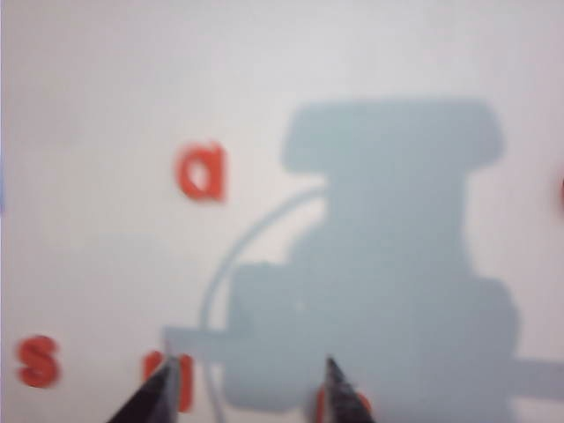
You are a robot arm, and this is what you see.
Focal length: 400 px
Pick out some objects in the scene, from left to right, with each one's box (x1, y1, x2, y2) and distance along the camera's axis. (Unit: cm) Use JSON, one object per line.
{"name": "red letter", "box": [18, 336, 58, 388], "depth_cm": 19.9}
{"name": "red letter", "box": [143, 351, 193, 412], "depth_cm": 18.6}
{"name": "red letter", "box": [176, 144, 225, 201], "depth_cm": 17.3}

